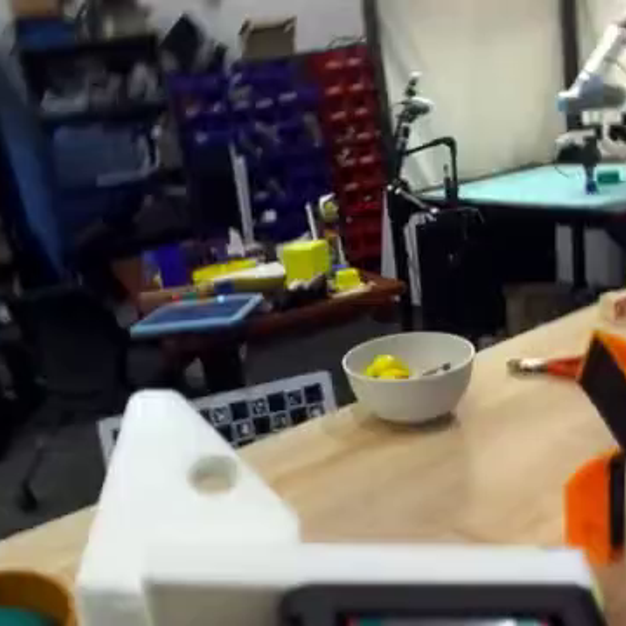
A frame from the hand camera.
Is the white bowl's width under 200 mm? Yes
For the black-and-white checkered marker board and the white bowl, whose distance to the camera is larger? The black-and-white checkered marker board
